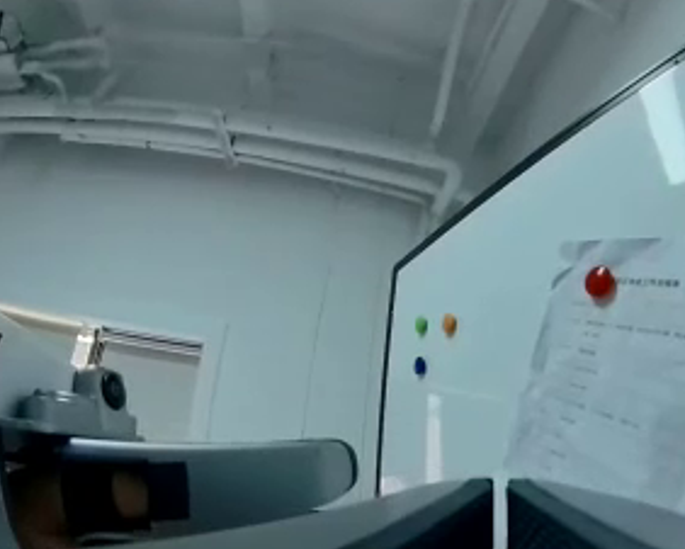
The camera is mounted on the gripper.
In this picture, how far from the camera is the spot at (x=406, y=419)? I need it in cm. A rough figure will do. 57 cm
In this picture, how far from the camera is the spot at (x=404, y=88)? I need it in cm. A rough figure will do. 261 cm
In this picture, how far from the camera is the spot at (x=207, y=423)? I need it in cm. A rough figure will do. 187 cm
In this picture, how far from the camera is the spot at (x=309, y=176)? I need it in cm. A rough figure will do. 236 cm
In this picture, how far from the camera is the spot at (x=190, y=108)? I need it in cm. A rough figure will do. 217 cm
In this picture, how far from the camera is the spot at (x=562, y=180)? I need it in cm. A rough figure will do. 36 cm
